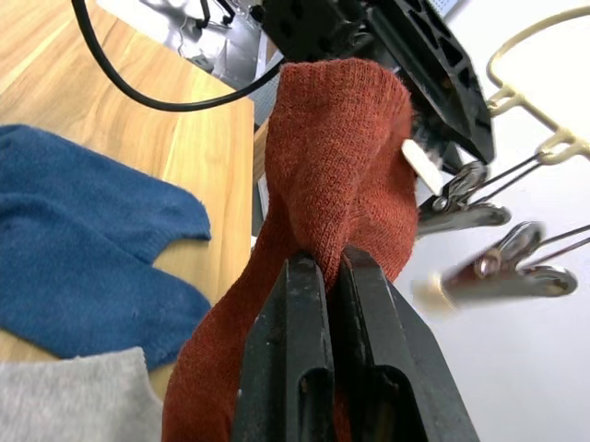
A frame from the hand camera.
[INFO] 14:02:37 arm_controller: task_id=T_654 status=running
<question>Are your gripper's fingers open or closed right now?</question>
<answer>Closed, pinching the fabric</answer>
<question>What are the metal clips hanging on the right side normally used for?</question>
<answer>Holding up laundry or other items</answer>
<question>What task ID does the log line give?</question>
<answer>T_654</answer>
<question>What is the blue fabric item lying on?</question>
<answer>The blue fabric item is lying on a wooden surface.</answer>
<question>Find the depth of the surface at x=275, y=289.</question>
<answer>7.6 cm</answer>
